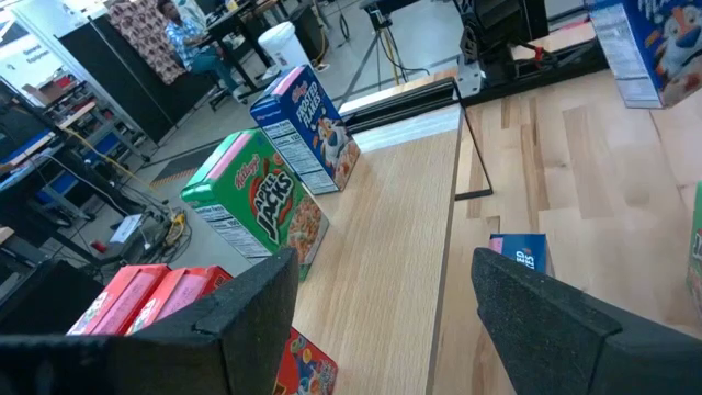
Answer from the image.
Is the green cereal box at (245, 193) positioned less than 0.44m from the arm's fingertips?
yes
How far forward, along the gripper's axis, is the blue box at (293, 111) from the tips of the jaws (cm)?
25.1cm
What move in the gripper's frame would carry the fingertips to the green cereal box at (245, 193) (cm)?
left by 9.5cm / down by 3.3cm / forward by 16.4cm
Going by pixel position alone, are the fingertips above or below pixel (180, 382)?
above
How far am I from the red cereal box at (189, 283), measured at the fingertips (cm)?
12.2cm
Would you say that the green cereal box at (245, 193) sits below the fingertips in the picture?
no
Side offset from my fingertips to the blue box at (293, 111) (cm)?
left by 6.9cm
